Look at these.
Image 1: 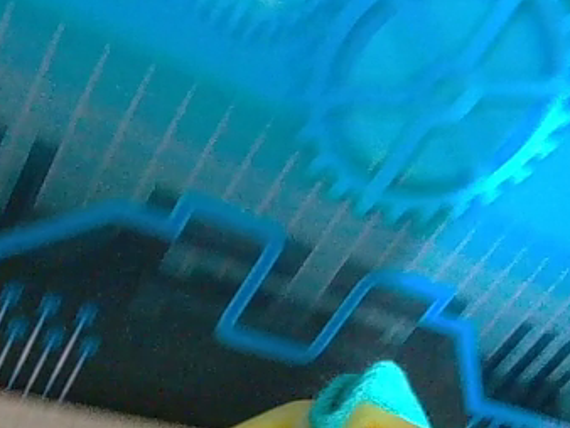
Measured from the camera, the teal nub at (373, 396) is 9.1 centimetres away.
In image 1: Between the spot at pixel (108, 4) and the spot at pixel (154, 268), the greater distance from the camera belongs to the spot at pixel (154, 268).
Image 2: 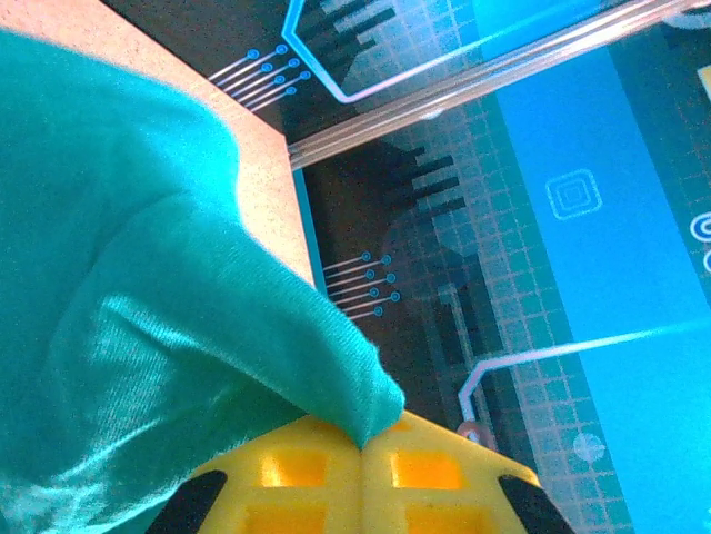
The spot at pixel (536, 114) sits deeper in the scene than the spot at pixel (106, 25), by 26.6 centimetres.
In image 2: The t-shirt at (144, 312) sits 8.8 centimetres from the camera.
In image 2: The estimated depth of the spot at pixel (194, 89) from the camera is 62.5 centimetres.
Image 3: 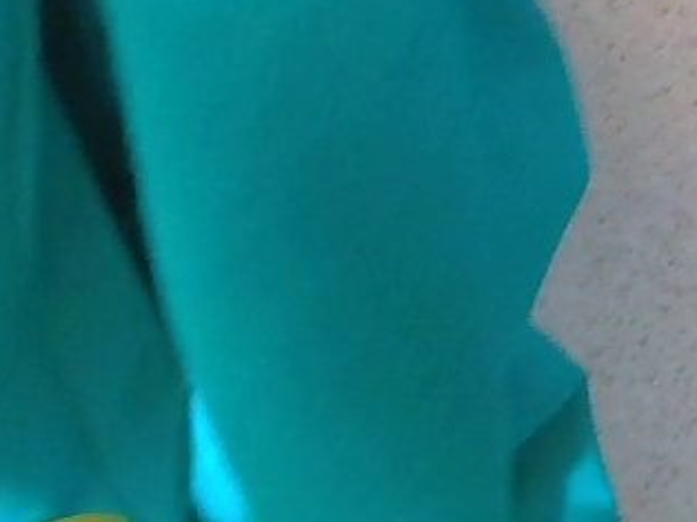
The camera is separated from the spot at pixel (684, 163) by 39.7 centimetres.
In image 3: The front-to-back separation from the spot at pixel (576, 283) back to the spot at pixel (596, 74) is 5.4 centimetres.
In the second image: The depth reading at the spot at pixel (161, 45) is 58.3 centimetres.
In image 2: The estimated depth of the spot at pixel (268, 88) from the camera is 71.9 centimetres.
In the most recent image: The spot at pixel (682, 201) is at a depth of 38.6 centimetres.
